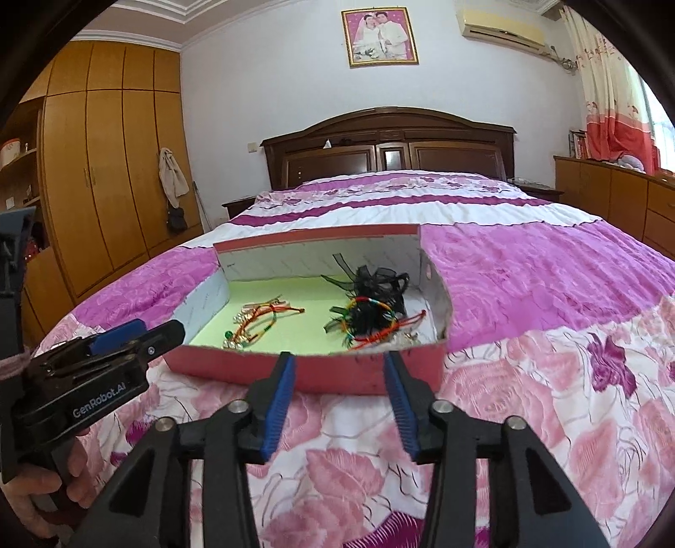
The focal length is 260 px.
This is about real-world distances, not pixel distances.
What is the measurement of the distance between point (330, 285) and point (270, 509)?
255 millimetres

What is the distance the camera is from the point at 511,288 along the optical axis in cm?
26.4

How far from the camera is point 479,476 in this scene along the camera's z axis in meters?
0.106

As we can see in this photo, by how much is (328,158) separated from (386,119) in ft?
1.814

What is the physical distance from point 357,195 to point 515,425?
3.898ft

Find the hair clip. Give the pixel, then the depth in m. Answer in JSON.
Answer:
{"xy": [376, 278], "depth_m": 0.260}

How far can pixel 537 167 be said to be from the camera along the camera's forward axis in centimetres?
150.6

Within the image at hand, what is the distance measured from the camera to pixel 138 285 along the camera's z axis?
1.551 ft

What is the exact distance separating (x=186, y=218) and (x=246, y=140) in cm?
90.8

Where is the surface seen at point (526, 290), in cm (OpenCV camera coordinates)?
(23.3, -0.3, 25.8)

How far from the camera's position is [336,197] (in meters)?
1.196

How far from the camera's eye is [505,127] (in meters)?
1.398

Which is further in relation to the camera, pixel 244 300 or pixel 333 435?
pixel 244 300

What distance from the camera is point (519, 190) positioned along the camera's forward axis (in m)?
1.135

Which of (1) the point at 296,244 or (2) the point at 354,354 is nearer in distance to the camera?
(2) the point at 354,354

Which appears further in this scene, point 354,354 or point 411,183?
point 411,183

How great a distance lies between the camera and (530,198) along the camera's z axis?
88.3 cm

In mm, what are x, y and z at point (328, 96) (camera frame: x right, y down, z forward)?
(-69, -1545, 1605)

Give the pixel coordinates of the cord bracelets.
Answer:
(262, 321)
